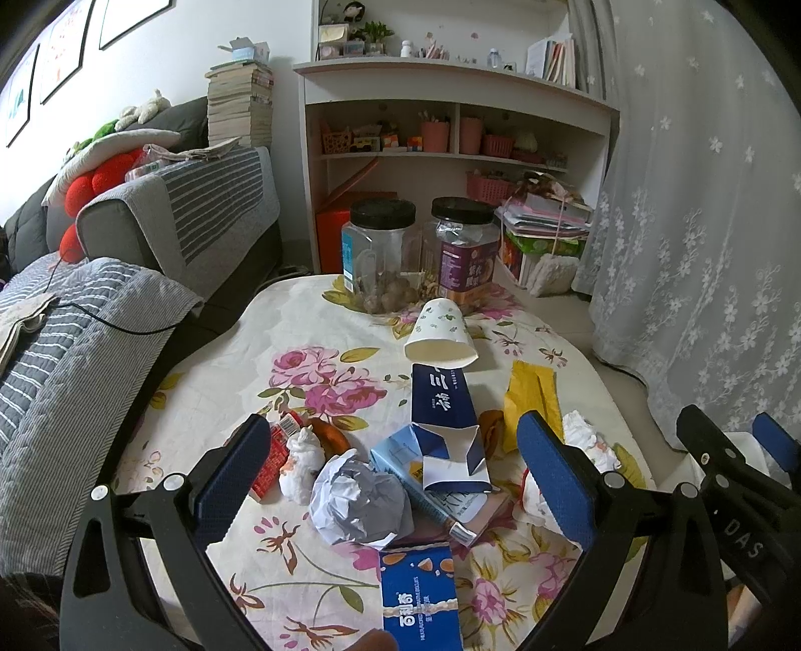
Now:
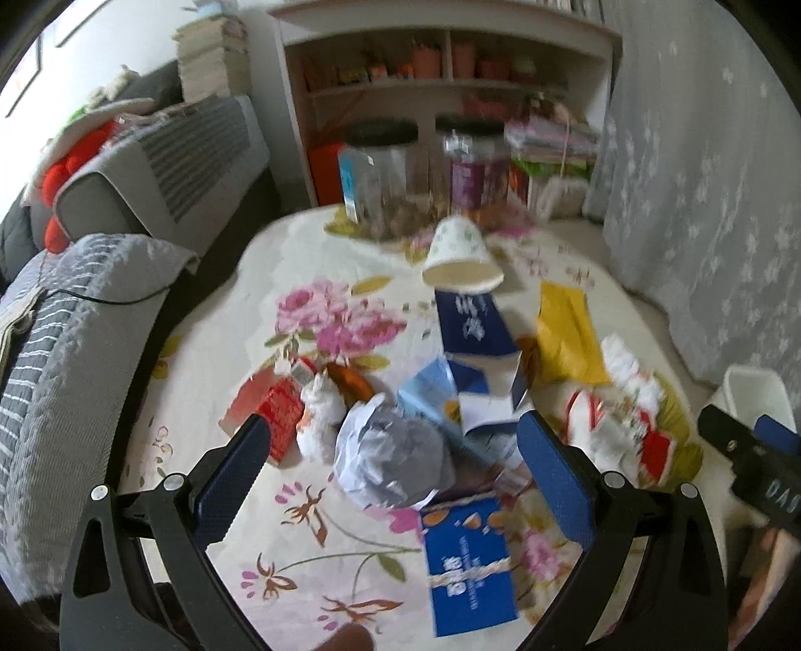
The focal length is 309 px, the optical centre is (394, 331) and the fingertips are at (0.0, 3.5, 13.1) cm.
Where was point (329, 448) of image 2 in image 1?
[306, 491]
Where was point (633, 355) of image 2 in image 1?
[591, 430]
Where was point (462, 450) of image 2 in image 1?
[421, 504]
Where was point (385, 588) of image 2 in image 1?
[343, 615]
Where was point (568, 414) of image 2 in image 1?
[523, 481]
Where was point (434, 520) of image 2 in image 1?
[392, 560]
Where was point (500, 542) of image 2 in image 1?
[450, 584]
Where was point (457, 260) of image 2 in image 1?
[437, 339]
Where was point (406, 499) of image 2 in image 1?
[366, 536]
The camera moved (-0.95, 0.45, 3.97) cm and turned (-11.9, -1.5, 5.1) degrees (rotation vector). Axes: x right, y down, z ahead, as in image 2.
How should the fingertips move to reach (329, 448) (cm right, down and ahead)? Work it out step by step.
Match in image 1: (306, 491)
Lens distortion: too large to triangulate
Depth ≈ 21.5 cm
Right of the camera ≈ -4.9 cm
Down from the camera ≈ 8.8 cm
Offset = (right, down, depth) - fingertips = (-4.9, 8.8, 21.5) - (0.0, 3.5, 13.1) = (-4.9, 5.3, 8.4) cm
Would the fingertips close on that exact spot? no
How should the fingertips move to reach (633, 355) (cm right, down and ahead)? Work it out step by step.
Match in image 1: (591, 430)
Lens distortion: too large to triangulate
Depth ≈ 22.7 cm
Right of the camera ≈ 22.5 cm
Down from the camera ≈ 2.3 cm
Offset = (right, down, depth) - fingertips = (22.5, 2.3, 22.7) - (0.0, 3.5, 13.1) = (22.5, -1.2, 9.6) cm
Would the fingertips close on that exact spot? no
